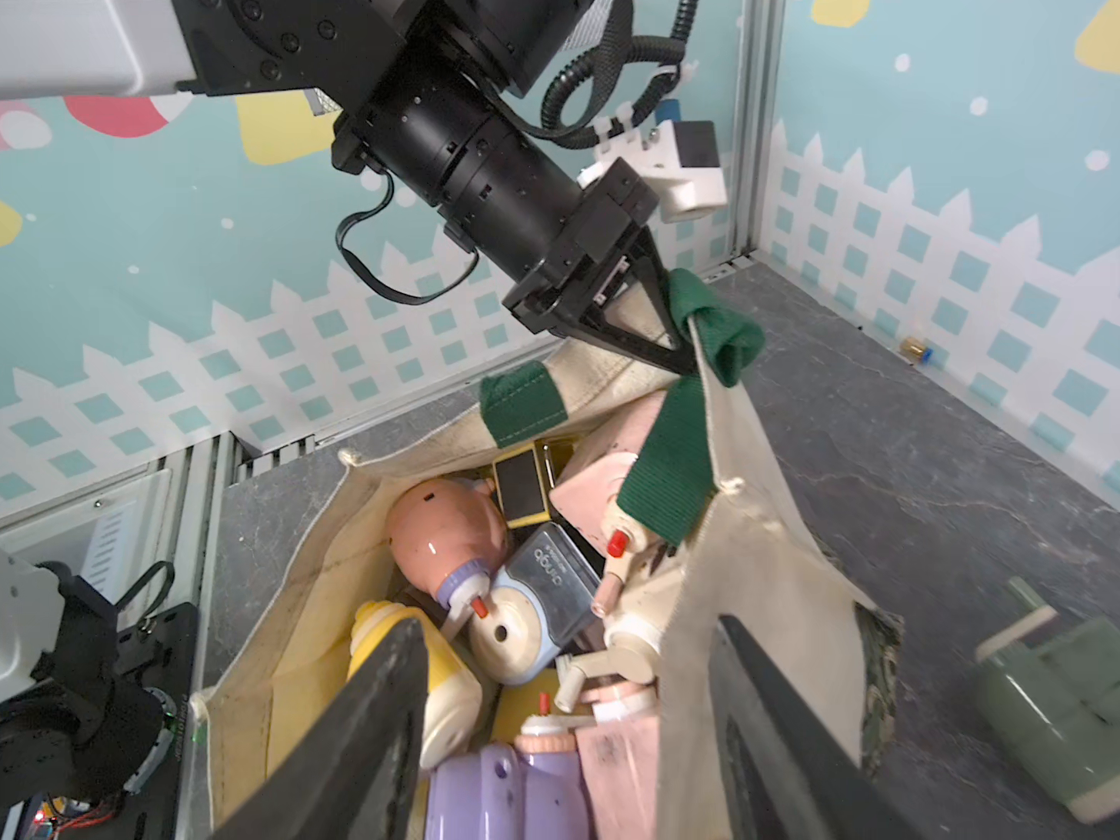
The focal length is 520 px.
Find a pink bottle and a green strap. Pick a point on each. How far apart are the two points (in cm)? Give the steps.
Pink bottle: pixel (445, 524), depth ≈ 31.4 cm
Green strap: pixel (522, 405), depth ≈ 25.1 cm
Offset across the image ≈ 8.9 cm
Depth offset = 31.4 − 25.1 = 6.3 cm
Total distance = √(offset across the image² + depth offset²) = √(8.9² + 6.3²) = 10.9 cm
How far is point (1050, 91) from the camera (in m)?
0.397
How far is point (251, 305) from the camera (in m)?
0.556
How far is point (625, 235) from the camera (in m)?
0.236
